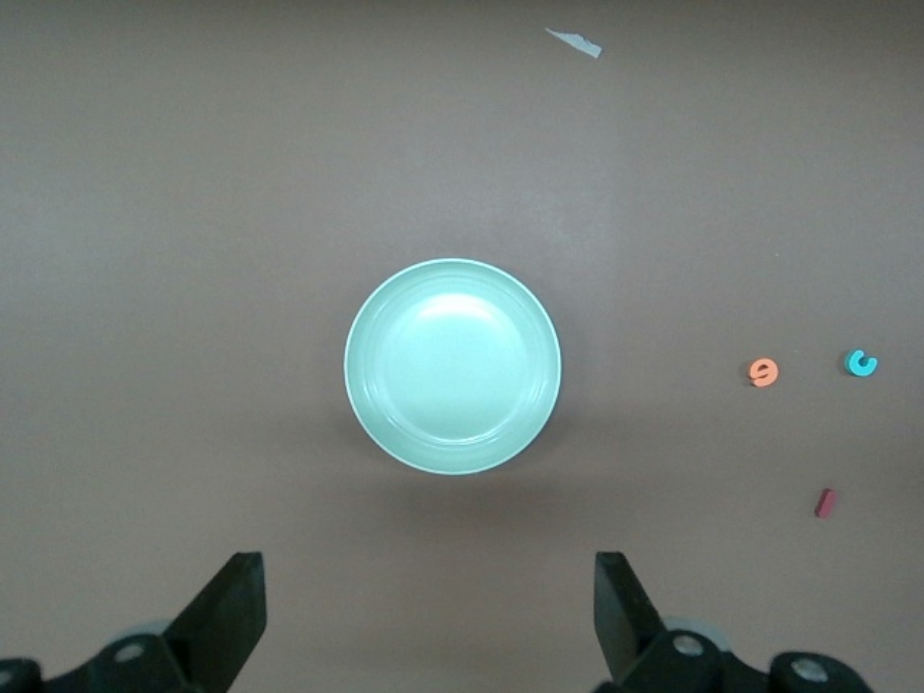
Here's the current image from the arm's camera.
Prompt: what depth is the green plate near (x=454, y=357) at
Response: about 530 millimetres

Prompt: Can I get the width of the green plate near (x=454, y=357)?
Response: about 197 millimetres

